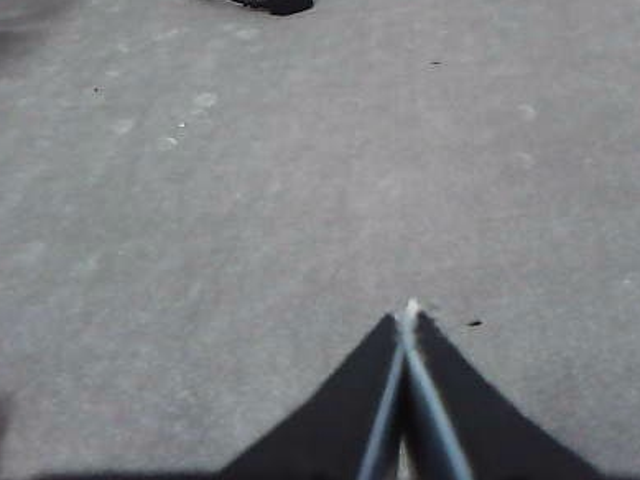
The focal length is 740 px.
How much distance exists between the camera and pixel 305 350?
0.286m

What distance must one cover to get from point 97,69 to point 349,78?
178 millimetres

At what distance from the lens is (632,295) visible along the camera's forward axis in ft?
0.931

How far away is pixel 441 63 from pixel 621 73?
113 millimetres

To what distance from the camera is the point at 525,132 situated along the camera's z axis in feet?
1.282

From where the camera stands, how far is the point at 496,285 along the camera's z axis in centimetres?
30.0

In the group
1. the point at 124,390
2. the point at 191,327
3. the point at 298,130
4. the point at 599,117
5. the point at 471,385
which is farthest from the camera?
the point at 298,130

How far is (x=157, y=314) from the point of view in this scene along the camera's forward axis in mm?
314

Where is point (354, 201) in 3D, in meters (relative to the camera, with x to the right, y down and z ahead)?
(0.017, -0.019, 0.359)

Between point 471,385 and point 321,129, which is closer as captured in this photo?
point 471,385

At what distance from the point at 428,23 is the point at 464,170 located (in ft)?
0.657

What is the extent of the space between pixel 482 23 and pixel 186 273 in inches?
11.96

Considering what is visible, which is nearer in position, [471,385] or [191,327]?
[471,385]

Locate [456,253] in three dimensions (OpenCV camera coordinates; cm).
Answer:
(5.9, 0.6, 31.8)

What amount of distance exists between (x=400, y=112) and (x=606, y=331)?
0.651ft

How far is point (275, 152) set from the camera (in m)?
0.407

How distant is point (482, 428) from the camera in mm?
88

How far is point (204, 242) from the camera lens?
13.75 inches

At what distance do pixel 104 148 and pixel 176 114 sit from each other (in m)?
0.049

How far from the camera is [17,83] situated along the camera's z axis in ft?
1.706

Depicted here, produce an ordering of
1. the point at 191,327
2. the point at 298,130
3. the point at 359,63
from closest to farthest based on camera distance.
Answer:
the point at 191,327 < the point at 298,130 < the point at 359,63

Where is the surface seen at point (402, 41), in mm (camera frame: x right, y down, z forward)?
(57, -139, 508)

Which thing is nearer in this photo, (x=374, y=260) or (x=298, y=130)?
(x=374, y=260)
